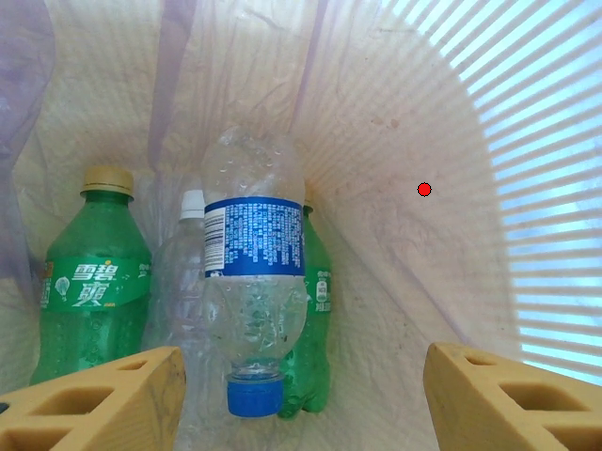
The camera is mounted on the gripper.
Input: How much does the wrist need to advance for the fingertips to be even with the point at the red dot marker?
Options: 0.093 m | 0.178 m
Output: 0.093 m
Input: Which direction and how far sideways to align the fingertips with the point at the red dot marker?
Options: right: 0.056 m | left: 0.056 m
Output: right: 0.056 m
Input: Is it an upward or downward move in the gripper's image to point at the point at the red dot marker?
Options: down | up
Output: up
